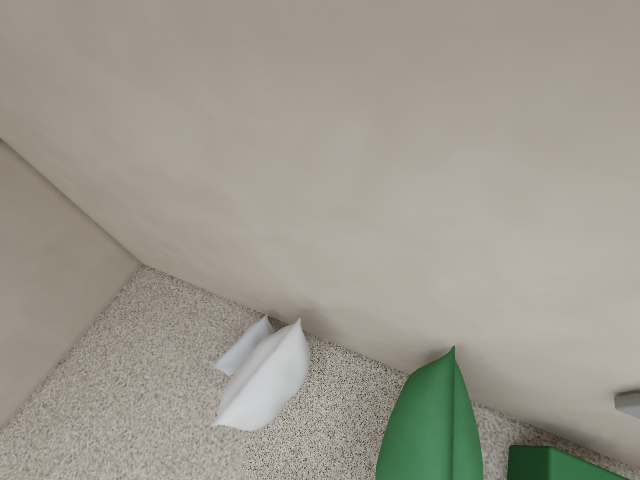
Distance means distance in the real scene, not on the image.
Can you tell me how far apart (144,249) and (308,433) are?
1689 millimetres

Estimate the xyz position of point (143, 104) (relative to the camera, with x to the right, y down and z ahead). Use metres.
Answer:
(-0.498, -0.382, 0.828)

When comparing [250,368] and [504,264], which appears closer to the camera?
[504,264]

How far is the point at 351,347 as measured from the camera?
2.000m

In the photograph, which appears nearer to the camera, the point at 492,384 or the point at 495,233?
the point at 495,233

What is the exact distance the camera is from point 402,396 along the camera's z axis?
1307 mm

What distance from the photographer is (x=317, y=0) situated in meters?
0.455

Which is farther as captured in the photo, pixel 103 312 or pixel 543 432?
pixel 103 312

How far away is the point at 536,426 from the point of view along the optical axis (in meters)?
1.735

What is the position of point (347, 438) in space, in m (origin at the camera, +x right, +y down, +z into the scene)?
(0.166, 1.197, 1.771)

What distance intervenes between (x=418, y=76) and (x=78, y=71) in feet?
3.065

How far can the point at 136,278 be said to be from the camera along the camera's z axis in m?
2.499

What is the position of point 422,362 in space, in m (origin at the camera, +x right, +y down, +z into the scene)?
(0.574, 0.686, 1.645)

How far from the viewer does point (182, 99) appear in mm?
749

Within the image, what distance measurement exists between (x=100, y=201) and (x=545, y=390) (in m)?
2.431

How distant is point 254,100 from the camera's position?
2.162 feet

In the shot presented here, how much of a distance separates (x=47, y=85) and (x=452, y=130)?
1.232 meters

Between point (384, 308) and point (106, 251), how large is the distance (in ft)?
7.014

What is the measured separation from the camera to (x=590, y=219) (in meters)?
0.561

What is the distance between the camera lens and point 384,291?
1144mm

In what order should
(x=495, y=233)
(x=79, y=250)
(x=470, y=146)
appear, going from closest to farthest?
1. (x=470, y=146)
2. (x=495, y=233)
3. (x=79, y=250)

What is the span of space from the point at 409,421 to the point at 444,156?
107.7 cm

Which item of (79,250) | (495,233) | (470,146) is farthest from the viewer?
(79,250)
